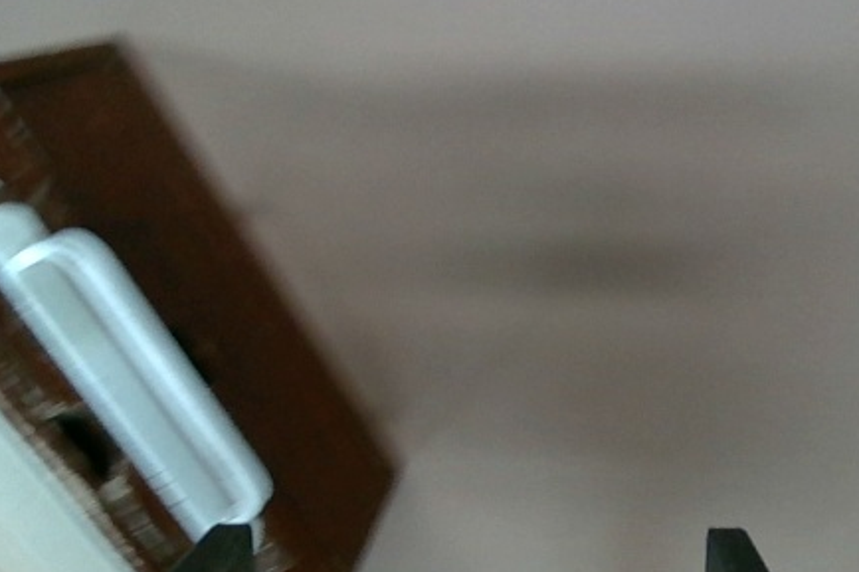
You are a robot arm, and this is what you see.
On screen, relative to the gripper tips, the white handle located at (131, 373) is higher.
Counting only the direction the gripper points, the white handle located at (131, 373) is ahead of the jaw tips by 20.6 centimetres.
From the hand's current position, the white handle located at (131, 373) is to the left.
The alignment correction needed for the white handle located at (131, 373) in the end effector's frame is 18.2 centimetres to the left and 4.0 centimetres down.
